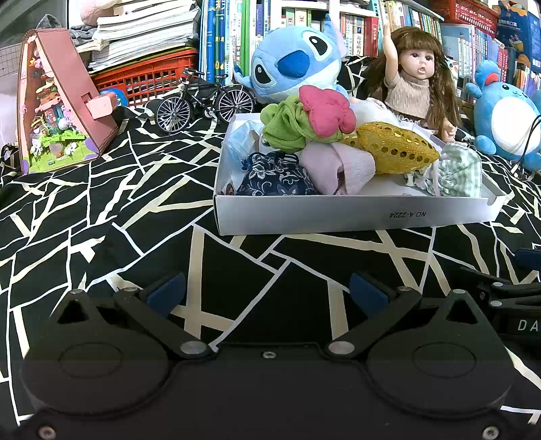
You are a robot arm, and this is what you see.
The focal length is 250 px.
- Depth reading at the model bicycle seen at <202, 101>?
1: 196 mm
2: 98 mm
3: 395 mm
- 3
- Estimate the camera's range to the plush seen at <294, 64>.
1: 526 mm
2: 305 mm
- 2
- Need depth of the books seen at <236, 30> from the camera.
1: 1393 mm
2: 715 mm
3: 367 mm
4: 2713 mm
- 3
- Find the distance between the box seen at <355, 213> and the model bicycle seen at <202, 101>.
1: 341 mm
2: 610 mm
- 1
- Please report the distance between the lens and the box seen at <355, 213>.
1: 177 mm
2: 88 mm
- 1
